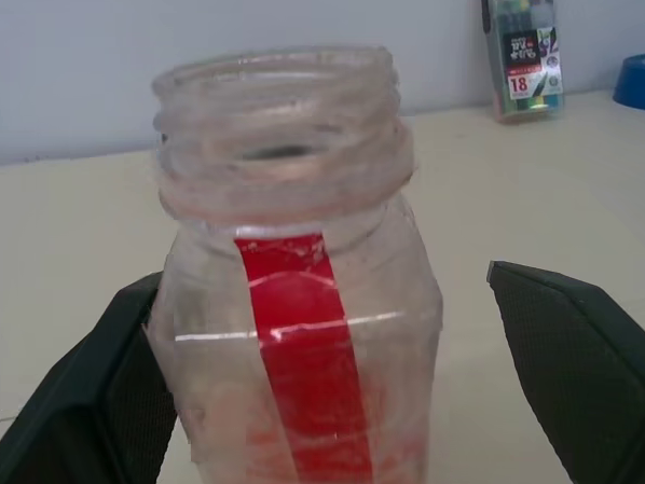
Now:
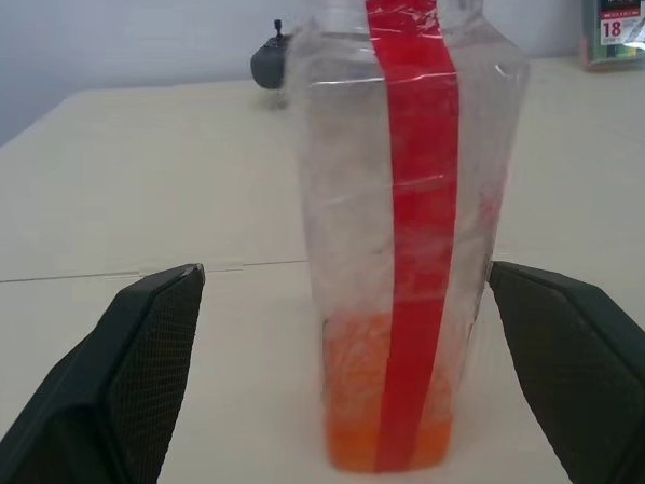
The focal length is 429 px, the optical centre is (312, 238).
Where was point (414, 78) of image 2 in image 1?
moved
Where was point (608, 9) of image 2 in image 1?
[513, 66]
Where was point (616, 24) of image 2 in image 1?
[522, 79]
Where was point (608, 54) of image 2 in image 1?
[519, 107]
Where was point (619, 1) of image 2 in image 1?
[522, 59]
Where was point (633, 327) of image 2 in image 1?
on the gripper
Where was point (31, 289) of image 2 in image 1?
out of view
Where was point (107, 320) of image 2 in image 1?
on the gripper
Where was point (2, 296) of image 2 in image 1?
out of view
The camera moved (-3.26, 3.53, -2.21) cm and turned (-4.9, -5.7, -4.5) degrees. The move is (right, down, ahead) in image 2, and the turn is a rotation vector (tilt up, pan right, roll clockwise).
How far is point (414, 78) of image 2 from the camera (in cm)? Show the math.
In image 1: it moved, so can't triangulate
Depth by eye ~ 8.7 cm
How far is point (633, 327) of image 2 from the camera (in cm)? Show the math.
In image 1: it moves with the camera, so can't triangulate
Depth by eye ~ 6.5 cm
